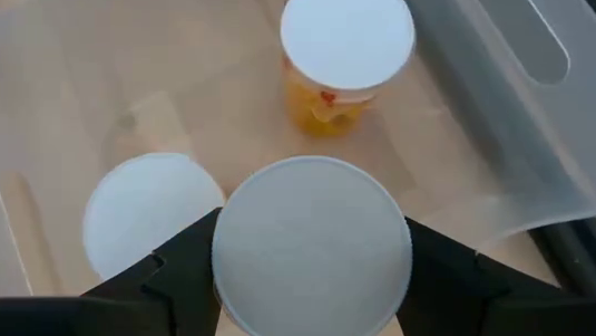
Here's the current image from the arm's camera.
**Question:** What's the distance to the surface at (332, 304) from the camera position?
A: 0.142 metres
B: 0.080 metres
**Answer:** B

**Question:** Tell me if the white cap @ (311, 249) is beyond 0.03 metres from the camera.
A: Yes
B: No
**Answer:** A

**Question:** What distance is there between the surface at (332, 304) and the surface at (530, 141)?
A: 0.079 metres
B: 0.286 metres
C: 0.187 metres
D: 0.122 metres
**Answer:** D

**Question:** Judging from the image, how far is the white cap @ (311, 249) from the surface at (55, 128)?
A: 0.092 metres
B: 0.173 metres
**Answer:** B

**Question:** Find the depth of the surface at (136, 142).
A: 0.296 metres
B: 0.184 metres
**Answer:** B

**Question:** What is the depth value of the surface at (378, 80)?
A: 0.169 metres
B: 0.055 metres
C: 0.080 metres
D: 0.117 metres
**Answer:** D

